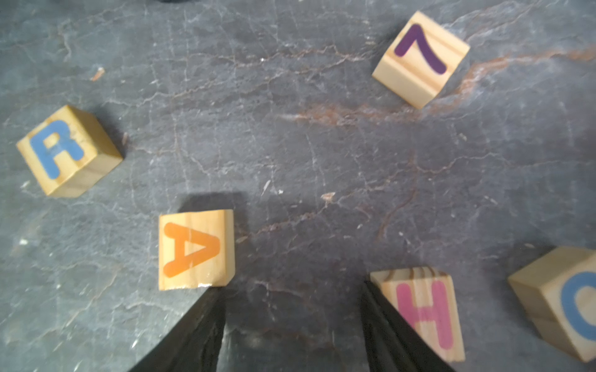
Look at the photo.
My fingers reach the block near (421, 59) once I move 2.3 inches to the right, 3.6 inches up and 1.9 inches forward.
